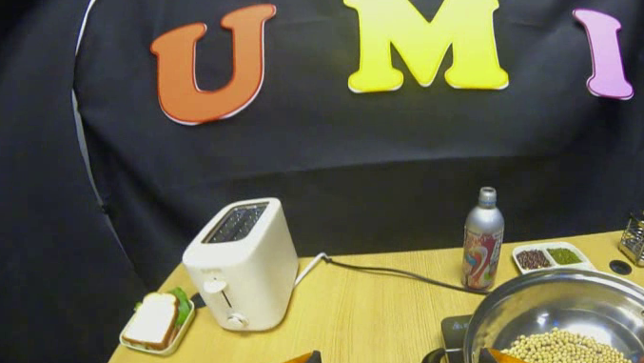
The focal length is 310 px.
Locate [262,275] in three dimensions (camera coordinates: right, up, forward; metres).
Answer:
(-0.083, -0.133, 0.374)

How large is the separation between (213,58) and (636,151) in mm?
1040

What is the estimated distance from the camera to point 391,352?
1.031 ft

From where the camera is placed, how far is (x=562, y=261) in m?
0.37

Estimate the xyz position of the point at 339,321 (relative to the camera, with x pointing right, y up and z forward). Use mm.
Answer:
(15, -219, 385)

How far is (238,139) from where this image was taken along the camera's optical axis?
61.3cm

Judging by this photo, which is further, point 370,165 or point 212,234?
point 370,165

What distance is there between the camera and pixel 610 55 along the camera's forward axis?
1.359 ft

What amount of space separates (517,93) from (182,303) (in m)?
0.76

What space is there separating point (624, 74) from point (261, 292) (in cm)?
91.1

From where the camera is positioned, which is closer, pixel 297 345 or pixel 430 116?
pixel 297 345

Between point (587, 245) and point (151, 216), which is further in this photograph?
point (151, 216)

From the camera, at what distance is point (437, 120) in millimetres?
546

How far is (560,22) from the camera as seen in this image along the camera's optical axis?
0.43 m

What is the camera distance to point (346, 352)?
1.077 feet

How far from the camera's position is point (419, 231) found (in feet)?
2.02

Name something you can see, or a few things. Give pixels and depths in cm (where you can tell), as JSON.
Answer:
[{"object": "white toaster", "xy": [239, 263], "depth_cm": 35.3}, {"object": "pot", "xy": [589, 340]}, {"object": "bottle", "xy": [482, 239], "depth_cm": 35.2}, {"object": "wire holder", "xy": [641, 235]}, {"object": "divided tray", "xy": [551, 255]}, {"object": "sandwich", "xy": [153, 320]}]

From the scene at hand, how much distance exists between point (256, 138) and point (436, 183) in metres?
0.38
